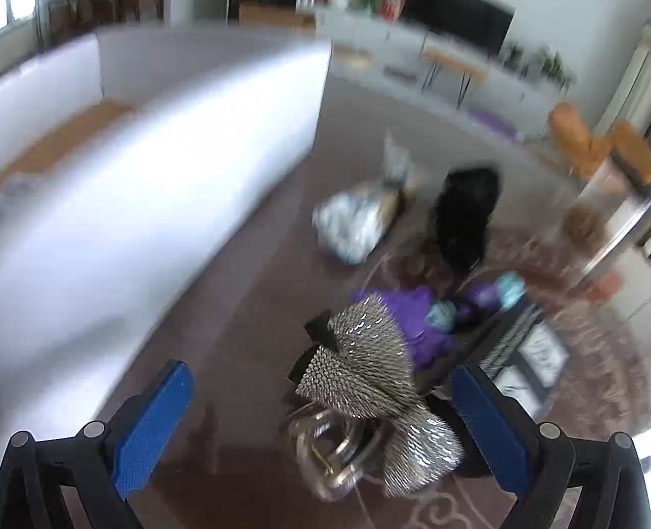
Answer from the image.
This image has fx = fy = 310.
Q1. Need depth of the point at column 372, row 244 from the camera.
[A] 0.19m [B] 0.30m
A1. A

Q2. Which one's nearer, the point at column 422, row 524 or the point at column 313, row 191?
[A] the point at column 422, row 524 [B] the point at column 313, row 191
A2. A

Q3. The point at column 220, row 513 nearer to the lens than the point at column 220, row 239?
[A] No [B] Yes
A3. B

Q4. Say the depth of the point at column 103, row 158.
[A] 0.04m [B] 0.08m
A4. B

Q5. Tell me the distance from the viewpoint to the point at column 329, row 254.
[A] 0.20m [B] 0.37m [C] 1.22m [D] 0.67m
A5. A

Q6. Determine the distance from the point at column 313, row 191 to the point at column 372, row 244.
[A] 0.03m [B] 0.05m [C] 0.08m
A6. C

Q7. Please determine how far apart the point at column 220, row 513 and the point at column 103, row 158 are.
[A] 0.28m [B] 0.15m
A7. B

